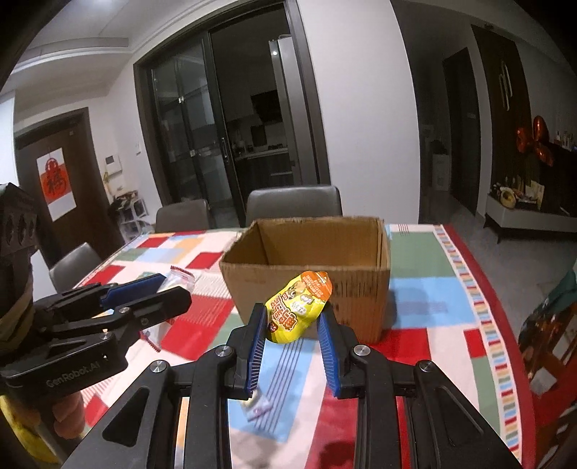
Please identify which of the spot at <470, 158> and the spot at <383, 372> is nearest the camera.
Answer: The spot at <383, 372>
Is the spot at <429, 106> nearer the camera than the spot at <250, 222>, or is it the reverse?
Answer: The spot at <250, 222>
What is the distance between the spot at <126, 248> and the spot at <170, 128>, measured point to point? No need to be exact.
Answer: Roughly 127 centimeters
